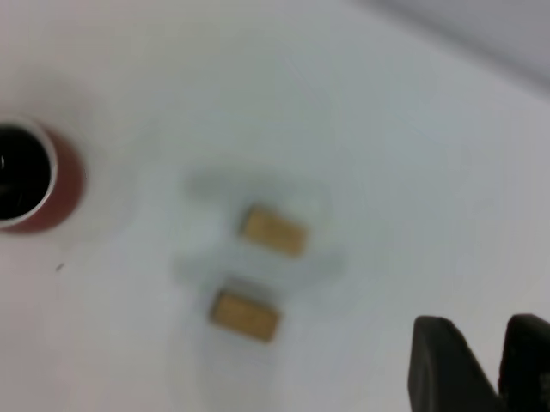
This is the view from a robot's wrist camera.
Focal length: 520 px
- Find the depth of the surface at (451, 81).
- The range from the camera to the surface at (451, 81) is 0.578 meters.
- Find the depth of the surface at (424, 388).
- The range from the camera to the surface at (424, 388) is 0.100 meters.
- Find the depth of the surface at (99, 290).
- The range from the camera to the surface at (99, 290) is 0.506 meters.
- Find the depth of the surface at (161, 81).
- The range from the camera to the surface at (161, 81) is 0.517 meters.
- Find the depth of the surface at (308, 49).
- The range from the camera to the surface at (308, 49) is 0.546 meters.
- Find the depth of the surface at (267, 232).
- The range from the camera to the surface at (267, 232) is 0.525 meters.
